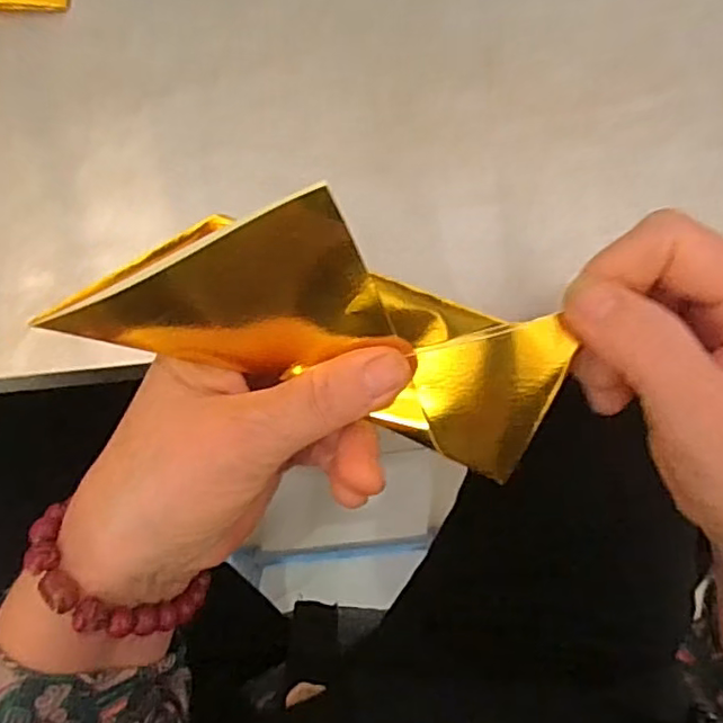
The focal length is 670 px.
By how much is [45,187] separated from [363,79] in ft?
0.514

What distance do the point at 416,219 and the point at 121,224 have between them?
0.132m

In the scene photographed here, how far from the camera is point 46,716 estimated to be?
9.41 inches

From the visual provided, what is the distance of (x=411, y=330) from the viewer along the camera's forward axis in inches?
8.74

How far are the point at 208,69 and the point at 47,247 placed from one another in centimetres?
11.3

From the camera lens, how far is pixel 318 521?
0.991 metres

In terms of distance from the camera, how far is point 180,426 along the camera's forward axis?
0.217 m

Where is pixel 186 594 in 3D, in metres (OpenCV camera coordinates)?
(-0.067, 0.089, 0.258)

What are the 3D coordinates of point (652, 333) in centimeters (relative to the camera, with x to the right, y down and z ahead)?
(8.3, -0.8, 19.7)

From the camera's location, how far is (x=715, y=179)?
0.991ft

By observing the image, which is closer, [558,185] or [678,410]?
[678,410]

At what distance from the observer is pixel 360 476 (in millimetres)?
220

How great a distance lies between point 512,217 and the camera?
300 mm

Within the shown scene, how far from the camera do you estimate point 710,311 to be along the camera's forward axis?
213 millimetres

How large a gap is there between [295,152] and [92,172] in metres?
0.093

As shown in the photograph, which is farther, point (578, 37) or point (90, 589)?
point (578, 37)

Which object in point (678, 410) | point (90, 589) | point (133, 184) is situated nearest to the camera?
point (678, 410)

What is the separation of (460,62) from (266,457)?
213 mm

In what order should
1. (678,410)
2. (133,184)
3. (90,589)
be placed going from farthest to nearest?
1. (133,184)
2. (90,589)
3. (678,410)

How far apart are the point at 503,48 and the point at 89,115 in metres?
0.198

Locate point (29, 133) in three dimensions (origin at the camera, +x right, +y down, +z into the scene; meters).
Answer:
(-0.154, -0.106, 0.302)

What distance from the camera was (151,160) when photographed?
30.2cm

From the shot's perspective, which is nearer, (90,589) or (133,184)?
(90,589)
